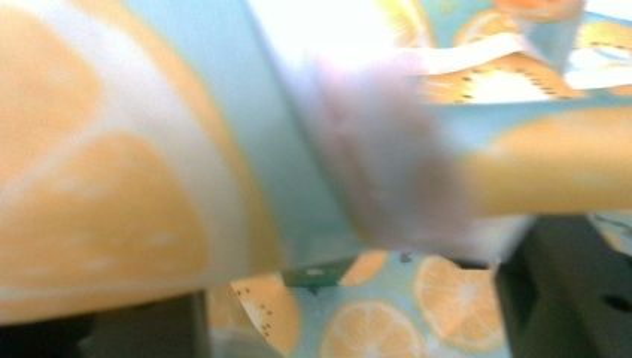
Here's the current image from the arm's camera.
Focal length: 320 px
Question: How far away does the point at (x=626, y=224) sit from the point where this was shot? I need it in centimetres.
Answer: Approximately 17.4 cm.

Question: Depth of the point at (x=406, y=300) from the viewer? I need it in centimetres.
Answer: Approximately 16.2 cm.

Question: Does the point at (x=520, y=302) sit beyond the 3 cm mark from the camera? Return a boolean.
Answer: True

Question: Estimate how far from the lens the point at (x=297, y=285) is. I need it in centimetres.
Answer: Approximately 16.1 cm.

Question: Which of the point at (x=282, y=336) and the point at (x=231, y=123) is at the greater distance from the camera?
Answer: The point at (x=282, y=336).

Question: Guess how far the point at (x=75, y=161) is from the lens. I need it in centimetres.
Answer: Approximately 4.2 cm.

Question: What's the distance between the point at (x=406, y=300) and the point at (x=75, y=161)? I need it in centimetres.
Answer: Approximately 15.5 cm.

